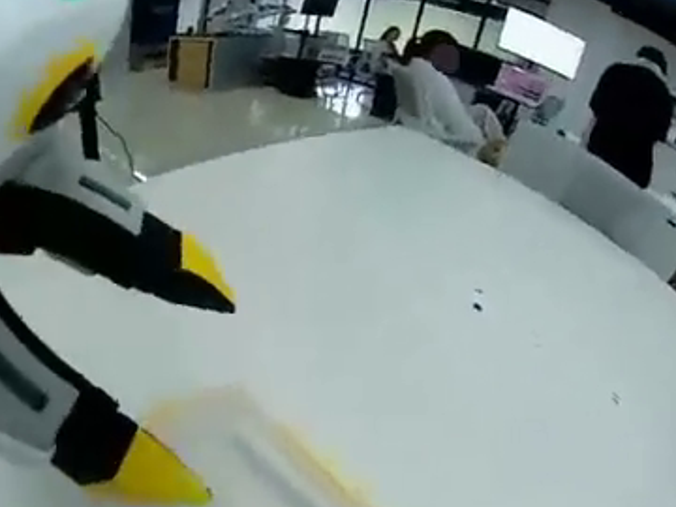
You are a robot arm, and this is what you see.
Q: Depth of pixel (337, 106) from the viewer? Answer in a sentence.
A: It's roughly 426.5 centimeters from the lens.
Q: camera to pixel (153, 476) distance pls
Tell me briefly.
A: Close to 10.0 centimeters.
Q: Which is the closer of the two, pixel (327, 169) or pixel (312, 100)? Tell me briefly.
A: Pixel (327, 169), it seems.
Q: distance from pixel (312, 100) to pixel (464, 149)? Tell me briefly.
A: Straight line: 279.9 centimeters.
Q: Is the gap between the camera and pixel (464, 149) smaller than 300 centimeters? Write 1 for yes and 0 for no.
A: 1
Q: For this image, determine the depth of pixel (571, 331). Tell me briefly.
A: About 44.9 centimeters.
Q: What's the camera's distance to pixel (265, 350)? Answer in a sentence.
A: The depth is 33.1 centimeters.
